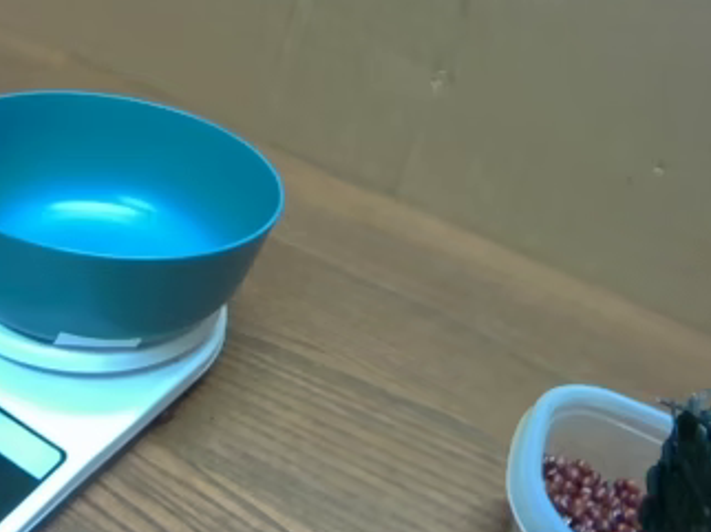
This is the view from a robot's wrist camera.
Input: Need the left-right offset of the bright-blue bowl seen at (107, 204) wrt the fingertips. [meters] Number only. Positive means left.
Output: +0.124
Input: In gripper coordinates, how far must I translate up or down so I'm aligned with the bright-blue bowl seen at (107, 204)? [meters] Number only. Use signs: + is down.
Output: +0.112
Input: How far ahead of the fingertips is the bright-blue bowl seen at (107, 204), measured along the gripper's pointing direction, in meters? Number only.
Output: 0.298
